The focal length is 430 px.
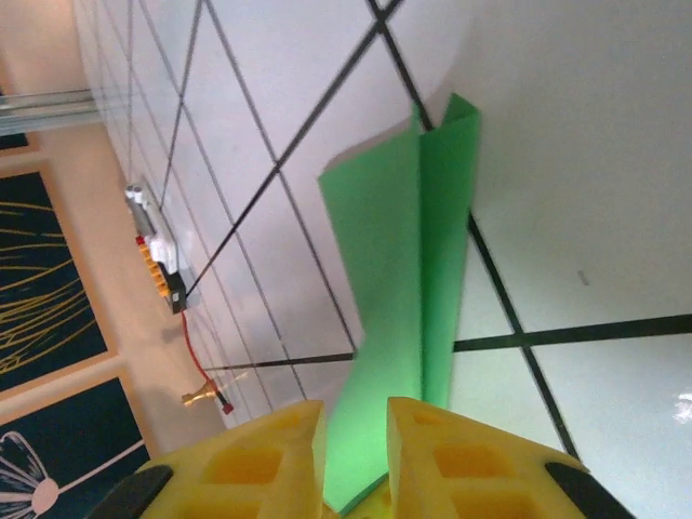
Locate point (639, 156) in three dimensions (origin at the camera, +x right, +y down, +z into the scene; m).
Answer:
(0.056, -0.021, 0.081)

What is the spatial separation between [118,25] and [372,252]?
0.371m

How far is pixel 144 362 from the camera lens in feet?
2.209

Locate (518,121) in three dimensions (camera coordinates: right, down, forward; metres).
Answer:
(0.040, -0.033, 0.099)

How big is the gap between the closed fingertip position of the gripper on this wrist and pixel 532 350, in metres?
0.056

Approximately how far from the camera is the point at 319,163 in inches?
6.97

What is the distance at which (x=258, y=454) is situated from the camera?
0.071 m

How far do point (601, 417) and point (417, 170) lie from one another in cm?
8.3

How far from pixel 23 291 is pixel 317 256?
24.67 inches

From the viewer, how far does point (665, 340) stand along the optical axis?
3.46 inches

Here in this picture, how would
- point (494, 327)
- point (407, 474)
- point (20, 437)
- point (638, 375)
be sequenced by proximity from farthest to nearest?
point (20, 437) > point (494, 327) > point (638, 375) > point (407, 474)

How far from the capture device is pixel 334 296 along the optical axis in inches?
8.10

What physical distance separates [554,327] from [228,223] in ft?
0.798

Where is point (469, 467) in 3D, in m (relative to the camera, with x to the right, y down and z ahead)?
(0.021, 0.035, 0.072)

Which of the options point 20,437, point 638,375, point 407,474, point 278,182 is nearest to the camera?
point 407,474

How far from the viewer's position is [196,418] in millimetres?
686

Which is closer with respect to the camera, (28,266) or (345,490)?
(345,490)

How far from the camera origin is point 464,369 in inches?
5.68

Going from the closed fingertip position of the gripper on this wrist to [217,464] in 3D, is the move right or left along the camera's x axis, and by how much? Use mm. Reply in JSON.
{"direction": "left", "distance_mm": 23}

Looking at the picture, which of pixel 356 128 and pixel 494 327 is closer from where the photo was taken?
pixel 494 327

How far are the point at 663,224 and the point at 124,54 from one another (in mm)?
460

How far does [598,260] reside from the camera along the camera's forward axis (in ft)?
0.308

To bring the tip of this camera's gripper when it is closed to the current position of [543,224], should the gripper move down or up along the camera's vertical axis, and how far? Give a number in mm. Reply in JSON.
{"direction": "up", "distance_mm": 44}

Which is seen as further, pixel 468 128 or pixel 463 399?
pixel 463 399

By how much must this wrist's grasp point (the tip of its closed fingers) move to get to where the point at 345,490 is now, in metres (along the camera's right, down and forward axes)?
(-0.002, 0.050, 0.066)

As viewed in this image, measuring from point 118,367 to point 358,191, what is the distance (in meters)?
0.639

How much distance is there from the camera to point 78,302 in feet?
2.150
